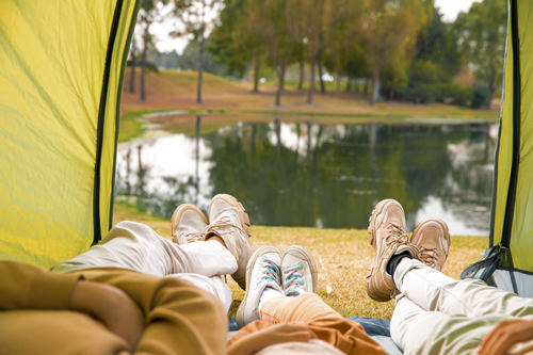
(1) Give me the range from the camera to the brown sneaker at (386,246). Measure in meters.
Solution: 1.90
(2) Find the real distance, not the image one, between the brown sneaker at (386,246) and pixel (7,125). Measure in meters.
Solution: 1.01
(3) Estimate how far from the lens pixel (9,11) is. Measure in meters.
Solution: 1.63
